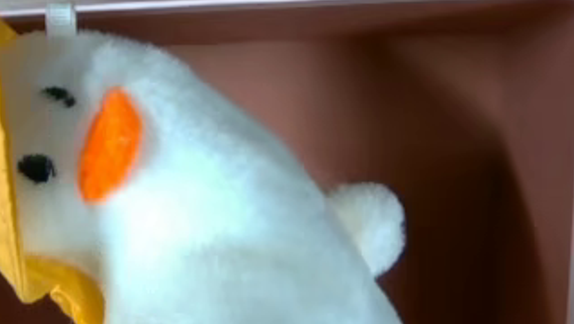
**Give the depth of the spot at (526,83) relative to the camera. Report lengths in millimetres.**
191 millimetres

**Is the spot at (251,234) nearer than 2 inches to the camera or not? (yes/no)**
No

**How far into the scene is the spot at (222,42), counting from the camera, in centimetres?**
21.4 centimetres

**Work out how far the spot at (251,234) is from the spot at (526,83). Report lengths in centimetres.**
13.0 centimetres

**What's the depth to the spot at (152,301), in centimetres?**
9.1 centimetres

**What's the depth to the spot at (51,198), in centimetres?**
9.5 centimetres

